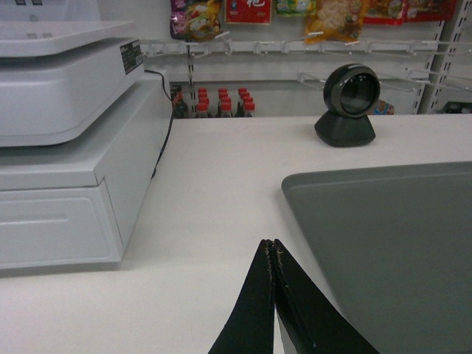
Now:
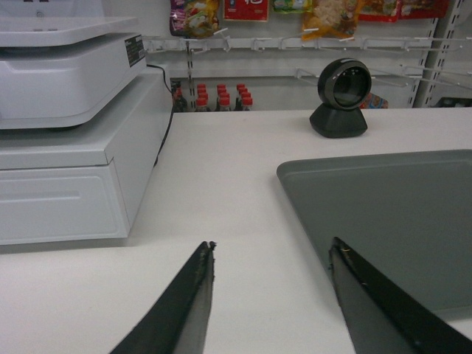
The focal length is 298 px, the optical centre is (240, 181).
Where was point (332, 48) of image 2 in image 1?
[337, 51]
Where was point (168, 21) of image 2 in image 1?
[168, 23]
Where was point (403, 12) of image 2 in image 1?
[409, 14]
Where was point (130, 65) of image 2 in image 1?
[126, 72]
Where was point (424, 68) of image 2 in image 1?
[430, 72]
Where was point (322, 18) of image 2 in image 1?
[326, 20]
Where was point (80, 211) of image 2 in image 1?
[68, 234]
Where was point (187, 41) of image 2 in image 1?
[188, 45]
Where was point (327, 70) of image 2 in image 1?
[333, 76]
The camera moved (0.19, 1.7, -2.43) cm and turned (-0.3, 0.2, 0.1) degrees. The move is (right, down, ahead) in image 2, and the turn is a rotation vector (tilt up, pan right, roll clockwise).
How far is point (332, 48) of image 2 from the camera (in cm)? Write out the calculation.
Same point in image 1: (337, 51)
Lens distortion: small
Corrected for the turn = (337, 51) rotated by (0.3, -0.2, -0.1) degrees = (336, 49)
Shift in x = 336 - 332 = 4 px, too small to triangulate
Estimated depth ≈ 110.9 cm
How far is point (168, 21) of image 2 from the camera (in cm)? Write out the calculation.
Same point in image 1: (168, 23)
Lens distortion: small
Corrected for the turn = (168, 23) rotated by (0.3, -0.2, -0.1) degrees = (166, 21)
Shift in x = 166 - 168 = -2 px, too small to triangulate
Estimated depth ≈ 103.3 cm
